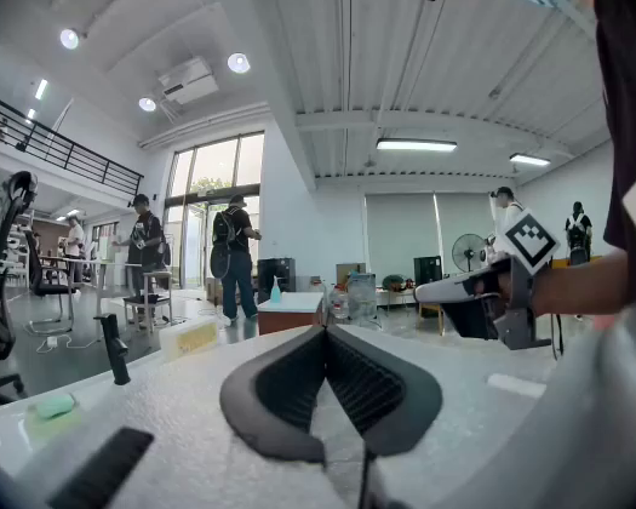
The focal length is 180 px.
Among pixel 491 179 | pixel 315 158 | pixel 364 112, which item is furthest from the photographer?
pixel 491 179

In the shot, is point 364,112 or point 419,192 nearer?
point 364,112

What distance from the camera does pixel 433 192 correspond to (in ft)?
12.593

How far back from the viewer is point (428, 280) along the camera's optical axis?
2937mm

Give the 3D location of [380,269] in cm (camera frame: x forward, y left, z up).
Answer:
(389.1, -137.6, -34.6)

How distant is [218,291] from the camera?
342.7cm

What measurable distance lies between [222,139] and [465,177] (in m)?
7.100

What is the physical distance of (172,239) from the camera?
14.796 ft

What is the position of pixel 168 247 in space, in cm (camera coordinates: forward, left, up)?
(443.1, 425.1, 10.5)

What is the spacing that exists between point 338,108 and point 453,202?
12.375 ft

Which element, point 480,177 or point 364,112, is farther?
point 480,177

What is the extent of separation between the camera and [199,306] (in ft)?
9.630

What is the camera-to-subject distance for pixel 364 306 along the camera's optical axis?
3224 mm

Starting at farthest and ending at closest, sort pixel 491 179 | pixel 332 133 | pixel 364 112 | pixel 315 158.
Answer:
pixel 491 179 > pixel 315 158 > pixel 332 133 > pixel 364 112

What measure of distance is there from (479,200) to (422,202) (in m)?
1.817

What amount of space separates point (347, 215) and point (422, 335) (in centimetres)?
273.5

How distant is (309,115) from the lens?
193.4 centimetres

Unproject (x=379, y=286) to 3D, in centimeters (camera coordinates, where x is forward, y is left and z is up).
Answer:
(385.7, -133.6, -71.4)

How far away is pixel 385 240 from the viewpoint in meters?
3.915

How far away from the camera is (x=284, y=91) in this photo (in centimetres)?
137.9

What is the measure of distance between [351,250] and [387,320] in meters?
1.592

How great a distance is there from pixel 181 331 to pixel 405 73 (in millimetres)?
2578

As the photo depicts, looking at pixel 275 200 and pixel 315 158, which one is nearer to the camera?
pixel 315 158
